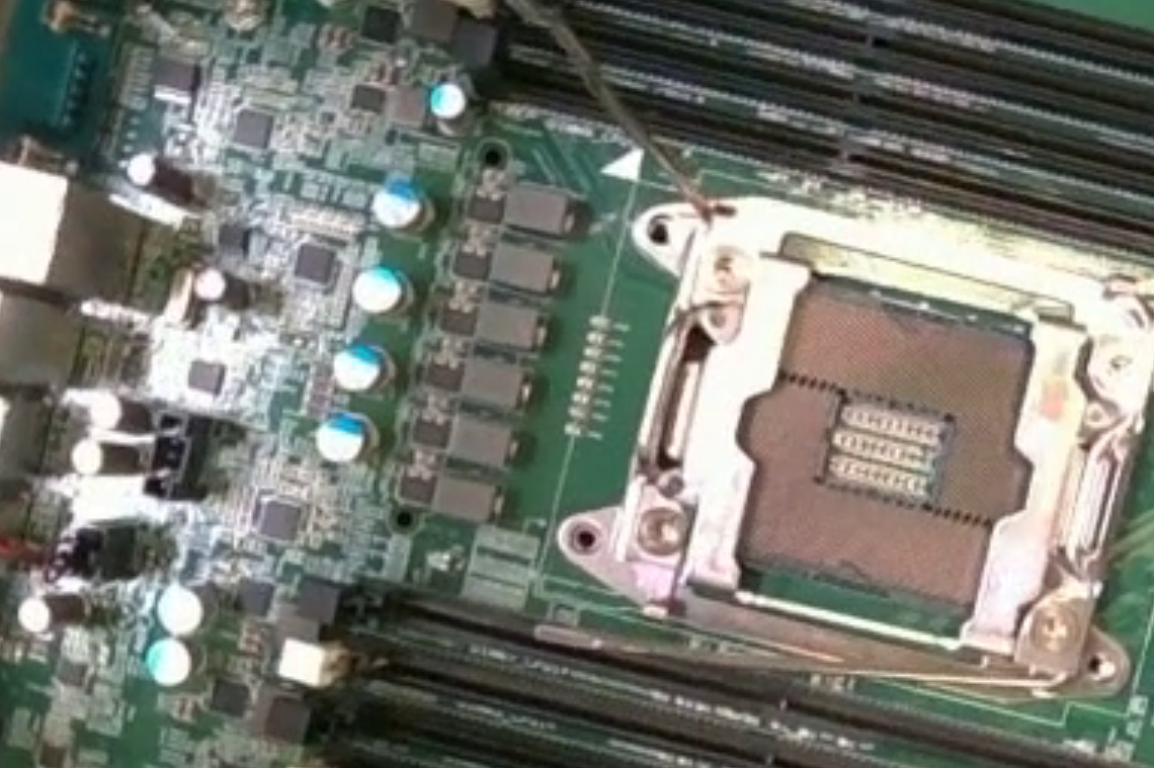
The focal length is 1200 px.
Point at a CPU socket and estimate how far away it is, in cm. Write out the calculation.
Position in the image: (888, 432)
Opposite edges: (650, 389), (1119, 502)
Size in the image = sqrt((1119 - 650)^2 + (502 - 389)^2) = 482 px
Real size ≈ 8.4 cm
Depth = focal length * real size / size in the image = 1200 * 8.4 / 482 = 20.9 cm
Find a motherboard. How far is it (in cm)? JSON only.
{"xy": [687, 414], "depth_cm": 21.1}
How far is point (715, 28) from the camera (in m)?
0.210
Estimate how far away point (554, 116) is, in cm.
21.3
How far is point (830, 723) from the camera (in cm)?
20.8
